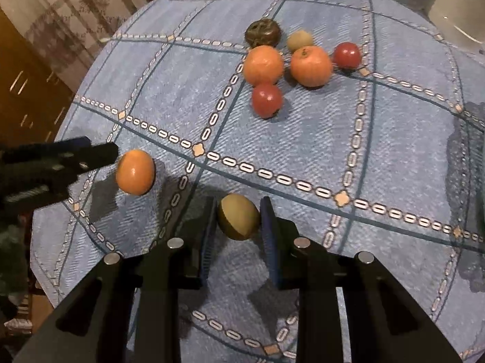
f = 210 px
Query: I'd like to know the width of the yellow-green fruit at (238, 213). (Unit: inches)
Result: about 1.0 in
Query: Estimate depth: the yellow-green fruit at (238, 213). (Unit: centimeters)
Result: about 10.9 cm
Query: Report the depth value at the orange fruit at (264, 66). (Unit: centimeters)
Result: about 17.1 cm
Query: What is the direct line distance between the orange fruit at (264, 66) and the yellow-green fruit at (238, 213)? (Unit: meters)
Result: about 0.125 m
